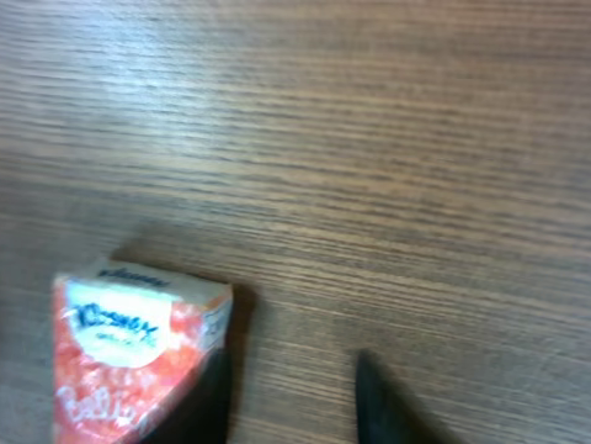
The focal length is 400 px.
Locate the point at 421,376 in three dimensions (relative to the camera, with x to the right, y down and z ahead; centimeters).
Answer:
(4.3, 5.2, 13.5)

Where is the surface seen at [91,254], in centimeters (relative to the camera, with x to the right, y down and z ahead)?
(-7.9, 1.3, 15.3)

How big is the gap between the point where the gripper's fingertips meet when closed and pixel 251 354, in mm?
55

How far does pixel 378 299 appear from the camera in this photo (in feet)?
0.44

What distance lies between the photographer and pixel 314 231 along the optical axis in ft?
0.44

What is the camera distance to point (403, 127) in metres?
0.12

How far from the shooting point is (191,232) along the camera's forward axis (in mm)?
143

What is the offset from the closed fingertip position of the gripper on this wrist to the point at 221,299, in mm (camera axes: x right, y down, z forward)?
(-24, -9, 38)

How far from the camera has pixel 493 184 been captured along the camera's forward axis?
0.12m

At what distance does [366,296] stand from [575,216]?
6.7cm

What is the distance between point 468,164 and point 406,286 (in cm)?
4.3

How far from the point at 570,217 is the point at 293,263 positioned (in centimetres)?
8.6

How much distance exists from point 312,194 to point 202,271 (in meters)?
0.05

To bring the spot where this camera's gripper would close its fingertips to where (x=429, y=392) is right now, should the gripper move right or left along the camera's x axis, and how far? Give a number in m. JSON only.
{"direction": "right", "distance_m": 0.046}

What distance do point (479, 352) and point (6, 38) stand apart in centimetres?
20.1

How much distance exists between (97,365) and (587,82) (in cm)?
17.2

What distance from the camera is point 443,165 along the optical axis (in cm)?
12.3

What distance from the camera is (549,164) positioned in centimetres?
11.7

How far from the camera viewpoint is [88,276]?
0.13 meters

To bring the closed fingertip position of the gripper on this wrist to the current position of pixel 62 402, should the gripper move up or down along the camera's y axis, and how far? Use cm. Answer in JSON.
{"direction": "down", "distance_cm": 2.7}

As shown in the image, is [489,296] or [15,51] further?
[15,51]

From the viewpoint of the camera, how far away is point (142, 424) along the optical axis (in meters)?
0.13

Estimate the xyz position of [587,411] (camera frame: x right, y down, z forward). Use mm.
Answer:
(92, 60, 126)

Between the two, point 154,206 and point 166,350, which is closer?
point 166,350
